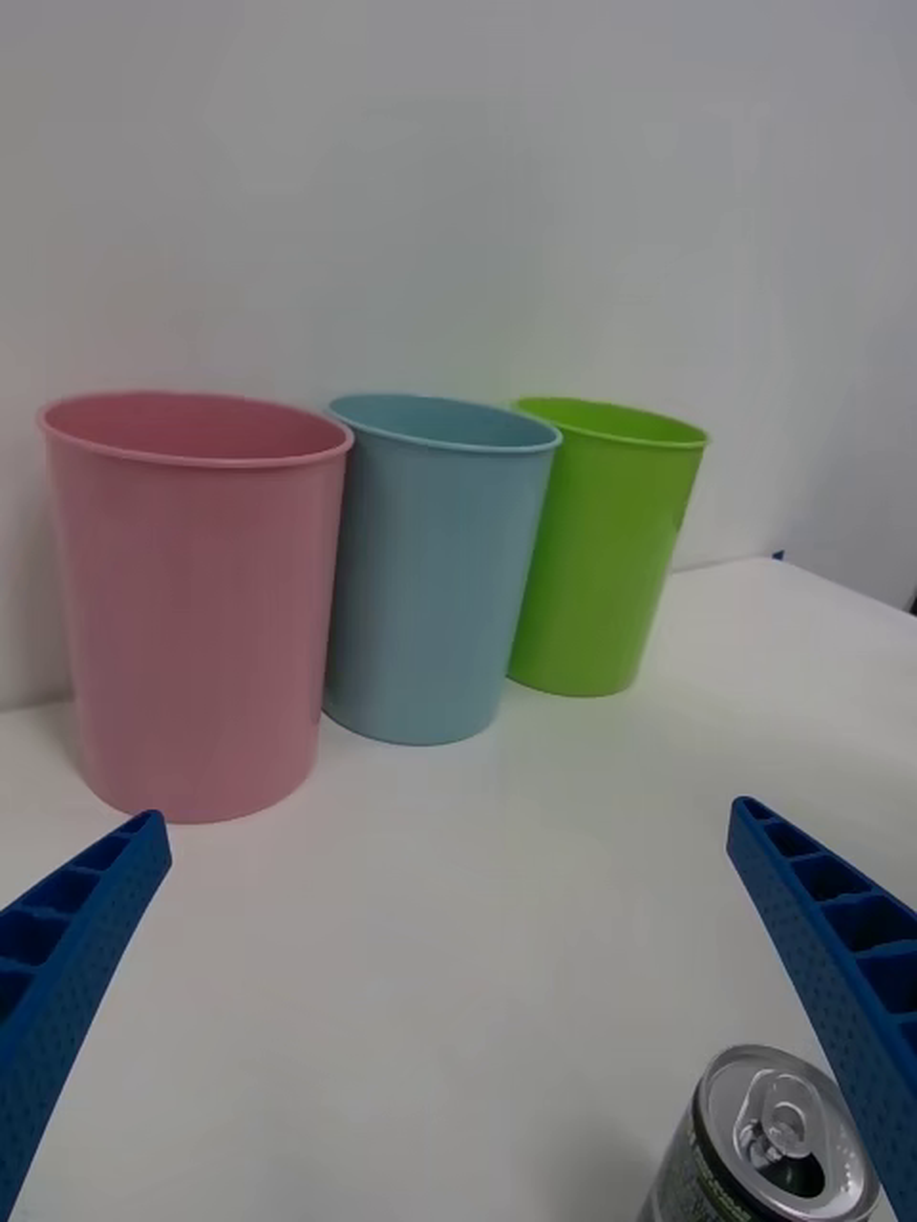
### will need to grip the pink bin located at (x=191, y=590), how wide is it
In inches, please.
6

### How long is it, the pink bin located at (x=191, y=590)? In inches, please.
11

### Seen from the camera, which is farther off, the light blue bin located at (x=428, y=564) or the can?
light blue bin

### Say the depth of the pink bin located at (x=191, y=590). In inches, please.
15

